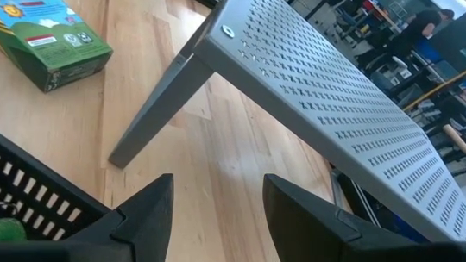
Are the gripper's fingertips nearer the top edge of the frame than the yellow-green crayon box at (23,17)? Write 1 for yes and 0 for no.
0.
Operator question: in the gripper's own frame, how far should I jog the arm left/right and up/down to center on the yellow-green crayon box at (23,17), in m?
It's 0.152 m left and 0.067 m up in the gripper's frame.
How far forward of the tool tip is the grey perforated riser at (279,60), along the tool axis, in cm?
It's 9.9 cm.
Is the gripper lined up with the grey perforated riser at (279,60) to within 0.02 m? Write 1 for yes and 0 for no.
0
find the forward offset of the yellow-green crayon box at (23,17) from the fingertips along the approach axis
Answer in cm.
The yellow-green crayon box at (23,17): 14.9 cm.
